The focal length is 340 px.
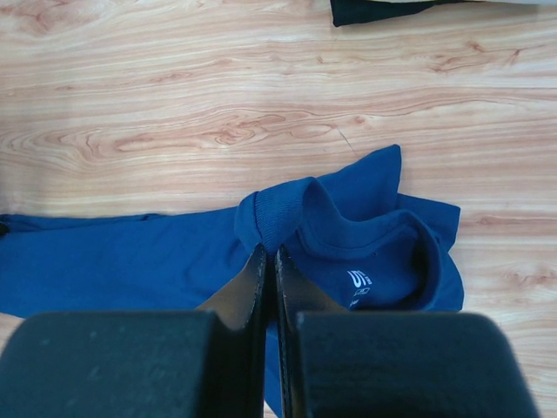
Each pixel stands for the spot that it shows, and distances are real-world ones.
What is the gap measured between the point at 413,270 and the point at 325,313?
0.940ft

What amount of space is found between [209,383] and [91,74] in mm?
490

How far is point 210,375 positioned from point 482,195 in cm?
36.2

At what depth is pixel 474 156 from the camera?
0.332 metres

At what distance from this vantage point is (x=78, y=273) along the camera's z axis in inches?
14.92

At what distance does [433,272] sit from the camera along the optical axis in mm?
290

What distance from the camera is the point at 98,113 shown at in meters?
0.415

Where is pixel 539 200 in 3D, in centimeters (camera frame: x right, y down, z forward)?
(25.2, -0.6, 31.7)

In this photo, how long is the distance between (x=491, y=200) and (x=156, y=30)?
427 millimetres

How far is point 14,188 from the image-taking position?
1.389 feet

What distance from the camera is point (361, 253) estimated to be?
26.7 cm

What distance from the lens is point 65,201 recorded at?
408 millimetres

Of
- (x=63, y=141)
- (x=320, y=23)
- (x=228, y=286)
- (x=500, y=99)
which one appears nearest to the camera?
(x=228, y=286)

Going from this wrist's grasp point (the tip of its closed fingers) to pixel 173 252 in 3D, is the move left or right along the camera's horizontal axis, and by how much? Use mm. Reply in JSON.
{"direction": "left", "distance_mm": 109}

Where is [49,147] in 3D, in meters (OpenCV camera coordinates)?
(-0.285, -0.076, 0.422)

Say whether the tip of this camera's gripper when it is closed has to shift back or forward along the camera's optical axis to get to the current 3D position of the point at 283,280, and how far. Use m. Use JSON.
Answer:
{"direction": "back", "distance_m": 0.049}

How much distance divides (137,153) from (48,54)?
0.199m

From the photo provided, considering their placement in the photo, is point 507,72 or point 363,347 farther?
point 507,72

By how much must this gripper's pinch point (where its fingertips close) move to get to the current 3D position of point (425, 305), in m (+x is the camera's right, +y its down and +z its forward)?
(0.130, 0.063, 0.137)

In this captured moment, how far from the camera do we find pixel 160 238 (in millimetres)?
370

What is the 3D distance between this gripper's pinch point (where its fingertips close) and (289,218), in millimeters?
17

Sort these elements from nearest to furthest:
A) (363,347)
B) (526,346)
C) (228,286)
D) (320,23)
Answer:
(363,347) → (228,286) → (526,346) → (320,23)

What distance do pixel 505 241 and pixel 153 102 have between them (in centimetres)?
40.8

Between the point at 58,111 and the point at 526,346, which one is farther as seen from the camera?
the point at 58,111

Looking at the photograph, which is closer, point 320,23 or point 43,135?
point 320,23

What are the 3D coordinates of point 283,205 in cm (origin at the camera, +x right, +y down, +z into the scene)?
(0.4, -0.1, 15.2)

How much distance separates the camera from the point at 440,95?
34.5 cm
